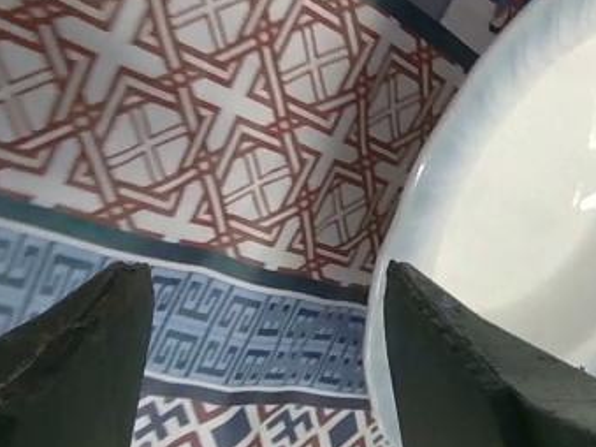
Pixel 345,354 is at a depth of 26.3 cm.
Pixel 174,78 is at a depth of 17.0 cm.
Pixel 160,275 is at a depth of 19.6 cm.
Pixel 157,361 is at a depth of 21.1 cm.
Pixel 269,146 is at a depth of 19.7 cm.
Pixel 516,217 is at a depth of 26.9 cm.
